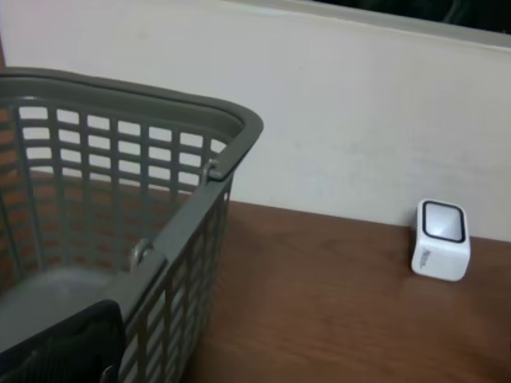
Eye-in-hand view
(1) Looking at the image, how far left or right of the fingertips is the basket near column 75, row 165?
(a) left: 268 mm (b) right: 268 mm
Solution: (a) left: 268 mm
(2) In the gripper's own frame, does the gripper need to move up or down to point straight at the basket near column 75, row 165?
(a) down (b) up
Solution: (a) down
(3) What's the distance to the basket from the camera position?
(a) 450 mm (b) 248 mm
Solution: (a) 450 mm
